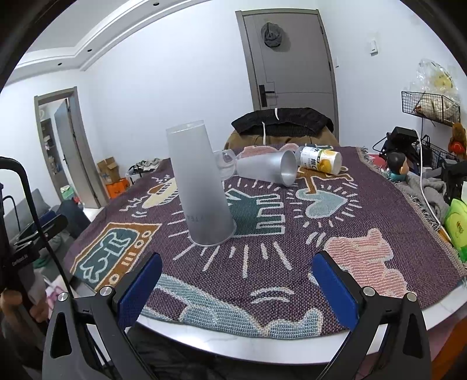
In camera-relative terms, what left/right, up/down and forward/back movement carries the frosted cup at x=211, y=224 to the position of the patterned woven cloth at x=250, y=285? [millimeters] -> 55mm right, 69mm down, 63mm back
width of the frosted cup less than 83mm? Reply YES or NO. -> YES
